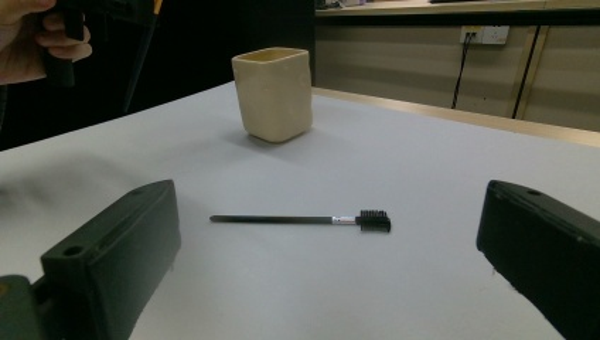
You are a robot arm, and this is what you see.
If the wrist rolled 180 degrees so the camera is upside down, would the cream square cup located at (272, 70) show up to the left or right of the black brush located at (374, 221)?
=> Right
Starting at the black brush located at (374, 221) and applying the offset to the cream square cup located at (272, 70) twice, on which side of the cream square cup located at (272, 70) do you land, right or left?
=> Left
